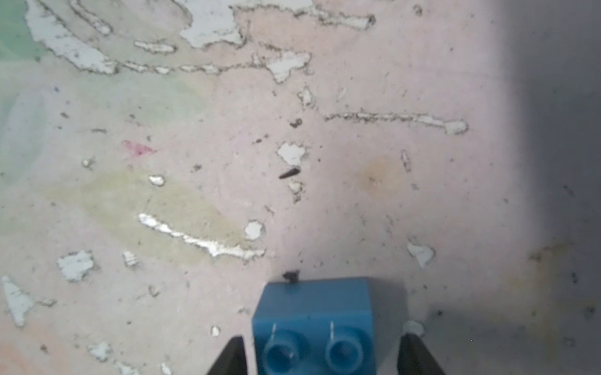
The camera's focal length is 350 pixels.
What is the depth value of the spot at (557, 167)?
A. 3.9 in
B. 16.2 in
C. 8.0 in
A

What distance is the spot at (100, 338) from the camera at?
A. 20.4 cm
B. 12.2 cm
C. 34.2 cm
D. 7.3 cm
B

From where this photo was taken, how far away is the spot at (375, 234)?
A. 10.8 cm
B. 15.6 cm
A

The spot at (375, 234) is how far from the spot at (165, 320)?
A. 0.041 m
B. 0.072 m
B

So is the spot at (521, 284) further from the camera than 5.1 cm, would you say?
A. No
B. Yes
B

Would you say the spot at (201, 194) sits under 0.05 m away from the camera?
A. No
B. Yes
A

